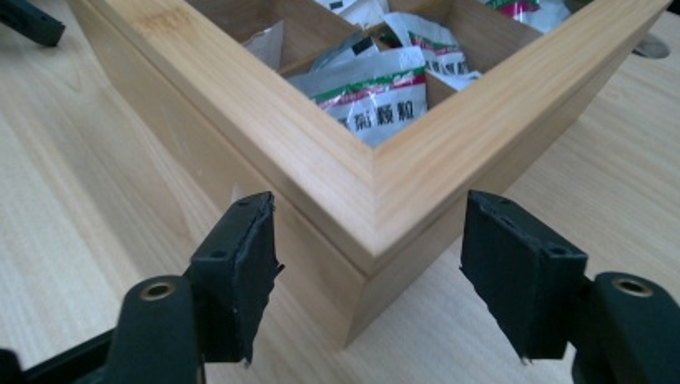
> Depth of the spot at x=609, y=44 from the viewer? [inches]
5.9 in
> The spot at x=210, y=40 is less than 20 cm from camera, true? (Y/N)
Y
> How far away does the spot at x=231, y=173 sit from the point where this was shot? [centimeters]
13.1 cm
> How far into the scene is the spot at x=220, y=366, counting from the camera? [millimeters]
146 mm
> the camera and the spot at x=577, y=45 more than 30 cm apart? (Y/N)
N
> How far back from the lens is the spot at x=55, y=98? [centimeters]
22.8 cm
